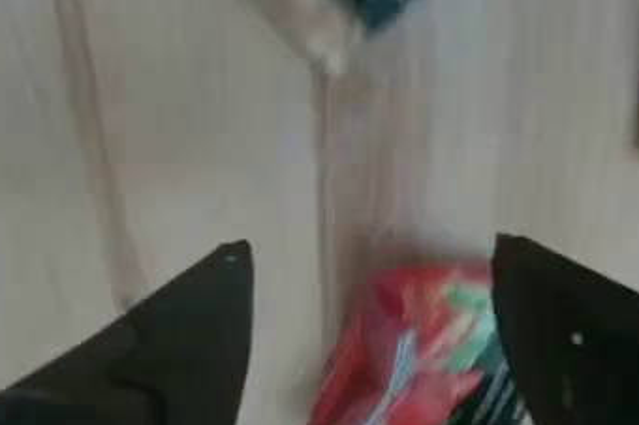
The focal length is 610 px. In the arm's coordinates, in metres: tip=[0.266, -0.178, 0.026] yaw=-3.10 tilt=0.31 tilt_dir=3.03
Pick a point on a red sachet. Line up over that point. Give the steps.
Red sachet: pixel (410, 378)
Spot straight below the gripper: (315, 182)
Gap right in the picture ~ 0.026 m
Gap up in the picture ~ -0.064 m
Picture right, in the arm's axes = (cos(yaw), sin(yaw)) = (cos(-3.10), sin(-3.10)) = (-0.999, -0.042)
Picture up, in the arm's axes = (-sin(yaw), cos(yaw)) = (0.042, -0.999)
Move = gap right * picture right + gap up * picture up = 0.026 * (-0.999, -0.042) + (-0.064) * (0.042, -0.999) = (-0.029, 0.063) m
Goal = tip + move = (0.266, -0.178) + (-0.029, 0.063) = (0.237, -0.115) m
Distance to move = sqrt((-0.029)**2 + 0.063**2) = 0.069 m
Lined up to begin with (within 0.02 m)? 0.069 >= 0.02, so no
